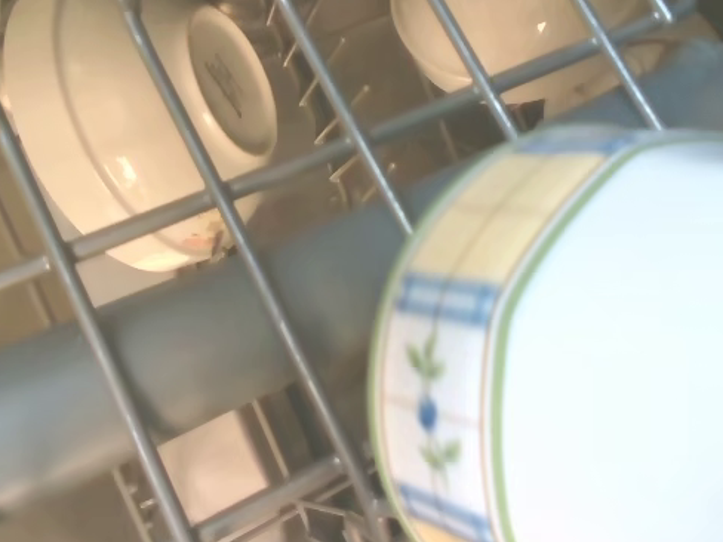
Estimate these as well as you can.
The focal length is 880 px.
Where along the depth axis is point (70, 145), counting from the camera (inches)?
Around 16.2 inches

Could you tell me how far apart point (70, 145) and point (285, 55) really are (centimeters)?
Around 18.9 centimeters

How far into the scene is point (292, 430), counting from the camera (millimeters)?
Around 576 millimeters

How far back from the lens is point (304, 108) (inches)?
Around 22.1 inches

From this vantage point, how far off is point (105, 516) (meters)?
Around 0.541 meters

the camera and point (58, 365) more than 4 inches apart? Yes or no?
Yes

